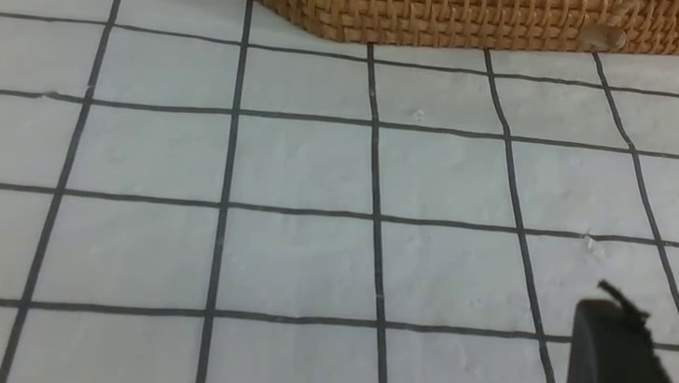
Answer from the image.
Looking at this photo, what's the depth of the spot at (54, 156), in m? About 0.265 m.
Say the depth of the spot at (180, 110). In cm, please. It's roughly 28.8 cm from the lens.
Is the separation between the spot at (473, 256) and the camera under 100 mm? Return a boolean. False
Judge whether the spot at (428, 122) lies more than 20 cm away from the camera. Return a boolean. True
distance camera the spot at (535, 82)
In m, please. 0.329 m, roughly.
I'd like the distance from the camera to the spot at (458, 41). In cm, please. Roughly 33.0 cm from the viewpoint.
